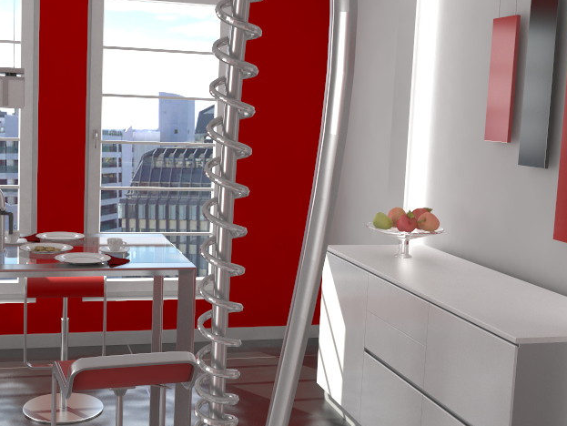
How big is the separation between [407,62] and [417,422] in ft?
7.17

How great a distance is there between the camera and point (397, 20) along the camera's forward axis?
4.69 m

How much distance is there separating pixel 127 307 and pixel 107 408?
119cm

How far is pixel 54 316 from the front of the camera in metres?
5.23

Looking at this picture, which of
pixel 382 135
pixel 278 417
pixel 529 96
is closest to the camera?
pixel 278 417

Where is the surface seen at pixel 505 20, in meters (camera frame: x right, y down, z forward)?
(1.07, -0.93, 3.93)

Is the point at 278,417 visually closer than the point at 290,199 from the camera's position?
Yes

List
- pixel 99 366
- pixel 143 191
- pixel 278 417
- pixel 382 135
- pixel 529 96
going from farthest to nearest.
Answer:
pixel 143 191 → pixel 382 135 → pixel 529 96 → pixel 99 366 → pixel 278 417

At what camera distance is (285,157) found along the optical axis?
558 centimetres

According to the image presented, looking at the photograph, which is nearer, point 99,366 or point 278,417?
point 278,417

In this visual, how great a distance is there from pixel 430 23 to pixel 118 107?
2.07 meters

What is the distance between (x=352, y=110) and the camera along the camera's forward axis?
5.30 m

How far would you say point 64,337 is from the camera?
4.15 m

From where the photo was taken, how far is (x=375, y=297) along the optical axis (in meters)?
3.84

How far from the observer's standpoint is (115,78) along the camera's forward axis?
527cm

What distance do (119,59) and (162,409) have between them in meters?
2.99

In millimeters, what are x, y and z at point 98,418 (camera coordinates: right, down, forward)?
(-949, 1054, 4117)

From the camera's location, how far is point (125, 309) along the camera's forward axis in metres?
5.37

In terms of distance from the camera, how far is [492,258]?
4139 millimetres

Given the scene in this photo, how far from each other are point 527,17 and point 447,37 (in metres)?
0.74

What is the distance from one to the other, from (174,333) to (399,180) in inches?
73.9

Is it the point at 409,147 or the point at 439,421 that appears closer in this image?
the point at 439,421

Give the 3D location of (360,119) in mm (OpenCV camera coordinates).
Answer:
(492, -596, 5177)
